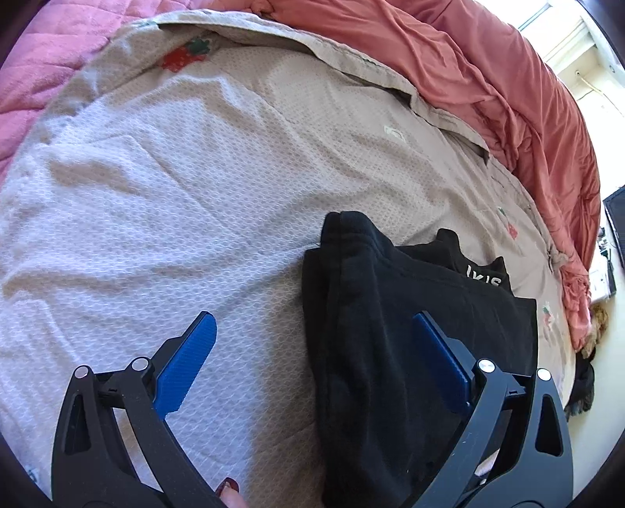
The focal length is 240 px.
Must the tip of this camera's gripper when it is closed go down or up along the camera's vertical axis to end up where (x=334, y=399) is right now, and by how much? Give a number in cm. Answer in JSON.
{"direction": "down", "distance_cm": 4.0}

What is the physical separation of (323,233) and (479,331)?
181mm

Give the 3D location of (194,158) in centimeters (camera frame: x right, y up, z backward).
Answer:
(-8.0, 6.2, -14.3)

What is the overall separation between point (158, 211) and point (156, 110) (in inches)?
3.64

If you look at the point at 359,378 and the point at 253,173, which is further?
the point at 253,173

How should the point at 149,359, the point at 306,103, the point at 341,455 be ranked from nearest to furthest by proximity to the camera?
1. the point at 149,359
2. the point at 341,455
3. the point at 306,103

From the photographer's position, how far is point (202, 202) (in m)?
0.137

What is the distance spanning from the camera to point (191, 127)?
0.146 m

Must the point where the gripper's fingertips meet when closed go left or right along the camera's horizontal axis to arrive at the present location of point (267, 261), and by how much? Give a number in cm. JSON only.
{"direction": "left", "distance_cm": 2.7}

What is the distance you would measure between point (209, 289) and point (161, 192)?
69 millimetres

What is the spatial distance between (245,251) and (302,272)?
3.8 centimetres

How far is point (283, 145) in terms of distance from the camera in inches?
6.95

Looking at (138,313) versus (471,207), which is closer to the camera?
(138,313)

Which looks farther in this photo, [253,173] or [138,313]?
[253,173]

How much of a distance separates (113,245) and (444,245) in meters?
0.257

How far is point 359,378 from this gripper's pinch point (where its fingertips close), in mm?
45

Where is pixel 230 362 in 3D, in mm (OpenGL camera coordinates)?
(-44, -60, -114)

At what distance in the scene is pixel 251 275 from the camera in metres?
0.137

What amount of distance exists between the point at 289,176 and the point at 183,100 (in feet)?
0.369

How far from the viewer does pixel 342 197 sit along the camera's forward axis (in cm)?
18.6

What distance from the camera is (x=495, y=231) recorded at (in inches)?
12.23

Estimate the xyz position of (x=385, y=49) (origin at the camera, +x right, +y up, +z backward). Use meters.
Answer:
(0.117, 0.318, -0.270)

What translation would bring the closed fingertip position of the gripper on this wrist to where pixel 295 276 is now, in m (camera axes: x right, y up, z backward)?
(-0.010, 0.018, -0.019)

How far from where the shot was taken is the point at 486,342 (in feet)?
0.579

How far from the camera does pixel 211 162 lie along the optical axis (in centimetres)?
14.7

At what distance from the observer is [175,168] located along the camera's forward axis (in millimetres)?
135

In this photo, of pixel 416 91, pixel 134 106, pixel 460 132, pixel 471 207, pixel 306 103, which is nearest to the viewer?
pixel 134 106
